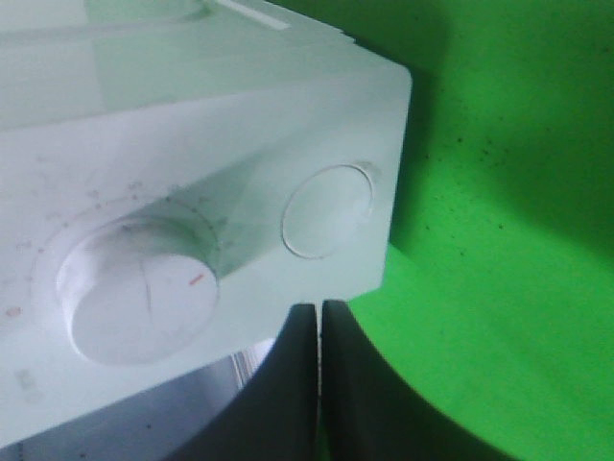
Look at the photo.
[request] need width of the flatter round dial
Use a full sentence.
[reply] The breadth of the flatter round dial is about 1.3 inches.
[request] which one is more distant the red-marked knob or the flatter round dial
Use a full sentence.
[reply] Between the red-marked knob and the flatter round dial, the more distant from the lens is the flatter round dial.
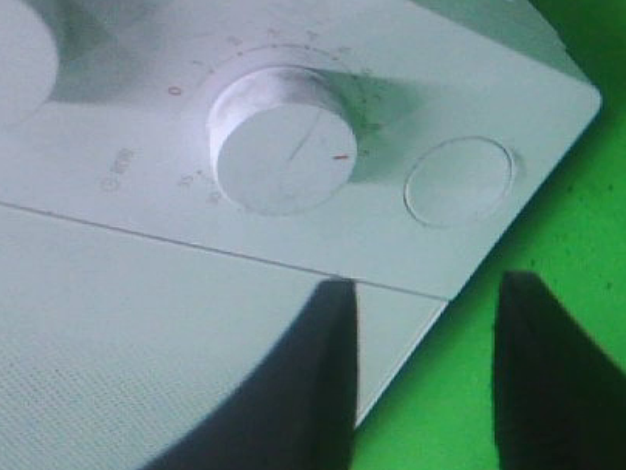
[request] need width of the round button
Use a full sentence.
[reply] The breadth of the round button is about 1.4 inches.
